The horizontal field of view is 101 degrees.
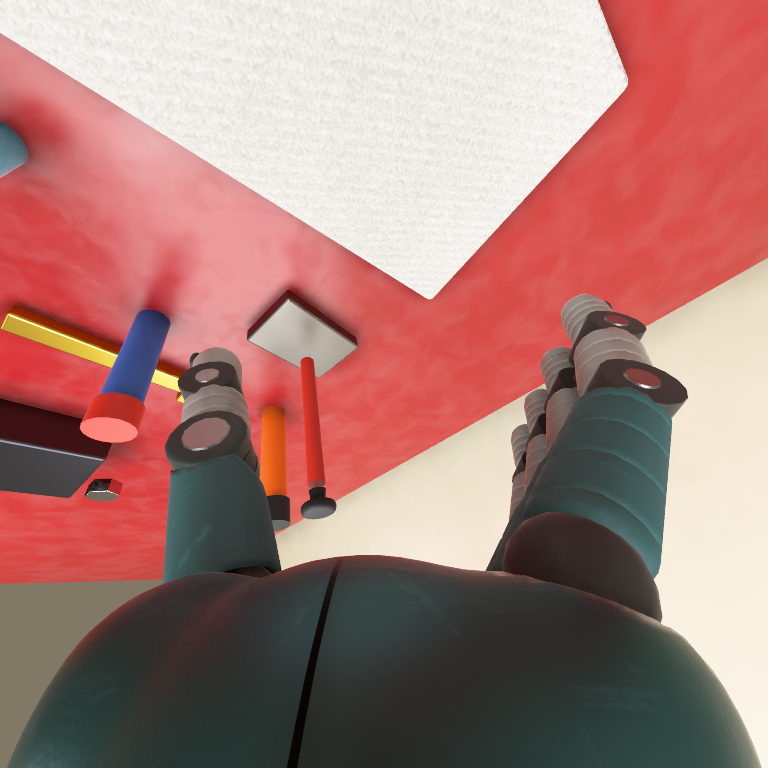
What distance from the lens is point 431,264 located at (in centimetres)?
31.2

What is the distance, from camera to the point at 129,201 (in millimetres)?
233

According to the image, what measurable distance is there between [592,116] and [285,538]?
1217 mm

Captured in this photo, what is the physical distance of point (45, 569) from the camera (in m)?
0.698

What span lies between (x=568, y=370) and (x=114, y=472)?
0.618 m

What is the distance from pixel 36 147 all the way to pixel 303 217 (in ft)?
0.547

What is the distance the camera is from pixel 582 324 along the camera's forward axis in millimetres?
105

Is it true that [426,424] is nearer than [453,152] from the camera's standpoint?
No

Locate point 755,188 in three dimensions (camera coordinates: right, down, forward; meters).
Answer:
(0.398, -0.209, 0.338)

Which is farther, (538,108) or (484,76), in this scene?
(538,108)

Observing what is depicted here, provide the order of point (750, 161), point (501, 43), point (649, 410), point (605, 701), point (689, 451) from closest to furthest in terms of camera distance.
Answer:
point (605, 701) → point (649, 410) → point (501, 43) → point (750, 161) → point (689, 451)

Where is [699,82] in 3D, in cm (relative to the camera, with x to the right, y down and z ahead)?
(25.2, -24.1, 25.2)

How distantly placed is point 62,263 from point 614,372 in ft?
1.225

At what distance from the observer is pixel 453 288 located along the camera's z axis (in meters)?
0.354

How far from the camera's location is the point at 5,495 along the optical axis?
0.467 m

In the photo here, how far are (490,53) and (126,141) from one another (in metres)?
0.245

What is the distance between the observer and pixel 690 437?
53.6 cm

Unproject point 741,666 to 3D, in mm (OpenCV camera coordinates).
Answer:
(473, 373, 417)

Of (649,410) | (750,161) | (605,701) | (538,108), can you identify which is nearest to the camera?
(605,701)

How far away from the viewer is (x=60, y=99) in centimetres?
18.9

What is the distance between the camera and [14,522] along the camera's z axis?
52.8 centimetres

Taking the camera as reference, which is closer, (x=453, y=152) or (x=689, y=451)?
(x=453, y=152)

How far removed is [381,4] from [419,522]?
834mm
